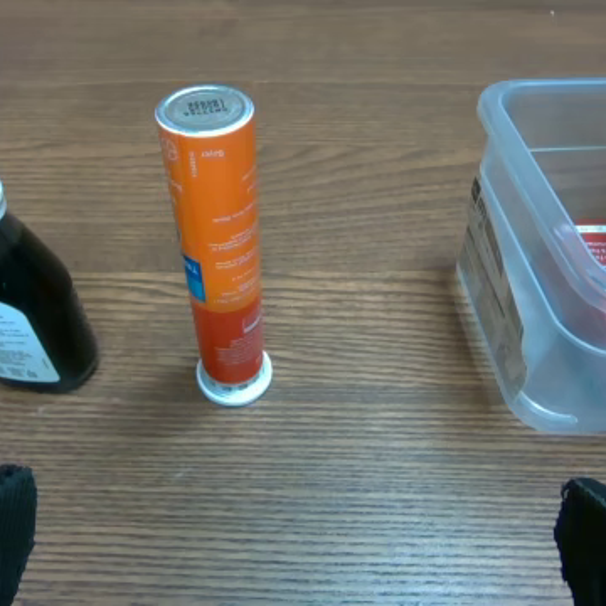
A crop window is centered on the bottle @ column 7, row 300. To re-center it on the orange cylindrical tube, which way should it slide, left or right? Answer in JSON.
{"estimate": "right"}

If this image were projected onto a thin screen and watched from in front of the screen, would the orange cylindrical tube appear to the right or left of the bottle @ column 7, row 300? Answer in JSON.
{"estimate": "right"}

